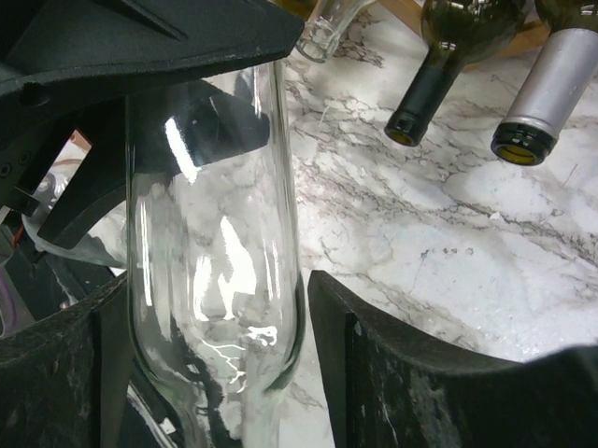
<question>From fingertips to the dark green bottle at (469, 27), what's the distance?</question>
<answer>283 mm</answer>
